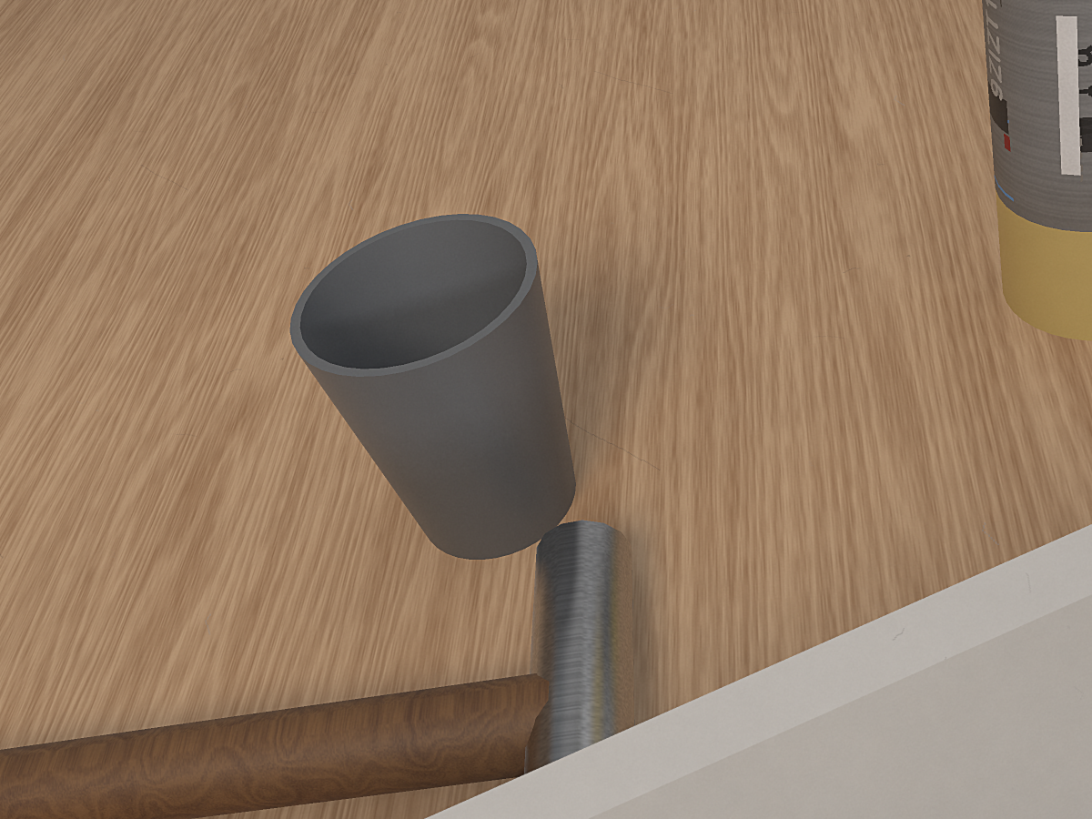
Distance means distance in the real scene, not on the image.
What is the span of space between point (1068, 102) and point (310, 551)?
257mm

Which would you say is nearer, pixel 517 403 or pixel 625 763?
pixel 625 763

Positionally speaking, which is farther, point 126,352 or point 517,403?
point 126,352

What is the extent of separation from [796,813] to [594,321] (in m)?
0.29

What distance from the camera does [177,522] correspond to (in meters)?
0.46

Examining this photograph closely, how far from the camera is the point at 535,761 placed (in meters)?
0.32

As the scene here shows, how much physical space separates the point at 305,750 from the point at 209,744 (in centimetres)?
2.7

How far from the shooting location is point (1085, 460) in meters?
0.38

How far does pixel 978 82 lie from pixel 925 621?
0.38 metres

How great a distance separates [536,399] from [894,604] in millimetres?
110

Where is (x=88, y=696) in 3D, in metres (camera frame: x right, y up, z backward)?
(-0.137, -0.086, -0.413)

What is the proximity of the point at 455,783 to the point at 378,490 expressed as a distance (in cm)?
12.9

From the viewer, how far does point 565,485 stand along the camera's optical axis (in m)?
0.41

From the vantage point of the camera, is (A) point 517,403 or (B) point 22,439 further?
(B) point 22,439

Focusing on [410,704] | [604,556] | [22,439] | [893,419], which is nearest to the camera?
[410,704]

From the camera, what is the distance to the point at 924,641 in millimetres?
202

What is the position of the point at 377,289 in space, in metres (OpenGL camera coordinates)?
(-0.050, 0.035, -0.408)

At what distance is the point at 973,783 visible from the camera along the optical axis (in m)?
0.22

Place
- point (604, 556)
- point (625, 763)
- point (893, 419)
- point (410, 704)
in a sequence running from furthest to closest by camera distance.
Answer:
point (893, 419), point (604, 556), point (410, 704), point (625, 763)

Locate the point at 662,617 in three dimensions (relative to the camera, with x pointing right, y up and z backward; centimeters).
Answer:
(3.2, -5.7, -37.7)

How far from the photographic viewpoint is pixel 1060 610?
0.20m

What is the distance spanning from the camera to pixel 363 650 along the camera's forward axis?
0.40 m

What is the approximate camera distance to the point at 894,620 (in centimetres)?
20.7
